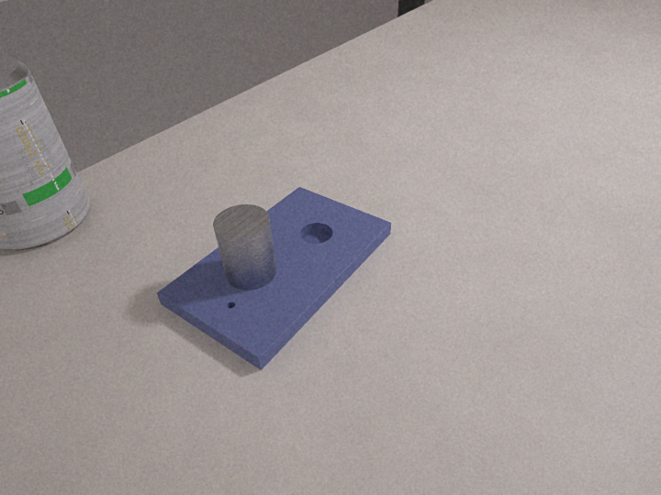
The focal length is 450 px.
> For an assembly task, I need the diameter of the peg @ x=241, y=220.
around 0.031 meters
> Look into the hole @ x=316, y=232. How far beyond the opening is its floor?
around 0.009 meters
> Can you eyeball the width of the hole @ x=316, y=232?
around 0.022 meters
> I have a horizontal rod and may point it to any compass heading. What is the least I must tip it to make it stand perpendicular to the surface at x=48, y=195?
around 0°
